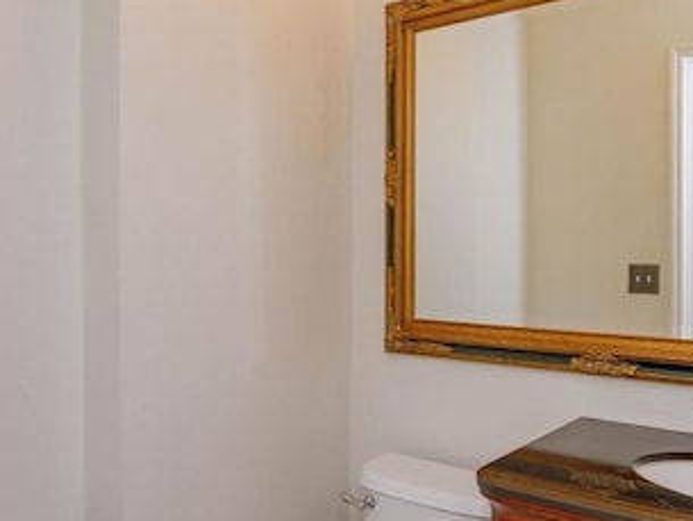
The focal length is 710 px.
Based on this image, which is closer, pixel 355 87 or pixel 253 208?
pixel 253 208

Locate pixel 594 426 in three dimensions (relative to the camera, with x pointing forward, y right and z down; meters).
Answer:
(1.58, 0.55, 0.37)

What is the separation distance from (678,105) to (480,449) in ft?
3.07

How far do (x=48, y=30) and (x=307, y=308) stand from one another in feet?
2.96

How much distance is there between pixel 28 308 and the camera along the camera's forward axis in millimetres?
1447

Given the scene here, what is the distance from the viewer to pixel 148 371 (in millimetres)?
1499

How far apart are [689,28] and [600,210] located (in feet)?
1.40

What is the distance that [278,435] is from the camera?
5.97ft

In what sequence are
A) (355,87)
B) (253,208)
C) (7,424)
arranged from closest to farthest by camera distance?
(7,424) → (253,208) → (355,87)

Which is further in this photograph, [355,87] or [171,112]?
[355,87]

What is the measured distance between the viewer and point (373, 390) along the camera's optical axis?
2.02 meters

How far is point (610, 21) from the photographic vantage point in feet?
5.41

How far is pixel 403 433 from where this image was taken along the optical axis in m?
1.95

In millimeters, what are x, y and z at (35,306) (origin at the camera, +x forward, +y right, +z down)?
(1458, -638, 94)

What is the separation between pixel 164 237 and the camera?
1532 millimetres

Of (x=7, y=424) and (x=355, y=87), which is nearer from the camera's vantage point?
(x=7, y=424)

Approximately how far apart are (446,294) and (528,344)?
269 millimetres

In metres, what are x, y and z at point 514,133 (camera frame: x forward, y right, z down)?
(1.81, 0.43, -0.32)

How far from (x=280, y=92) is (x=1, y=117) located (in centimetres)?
68

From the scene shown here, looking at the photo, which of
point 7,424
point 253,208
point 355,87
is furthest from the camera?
point 355,87

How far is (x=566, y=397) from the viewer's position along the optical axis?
1.68 meters

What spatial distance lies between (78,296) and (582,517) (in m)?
1.09

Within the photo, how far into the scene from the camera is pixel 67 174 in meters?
1.51
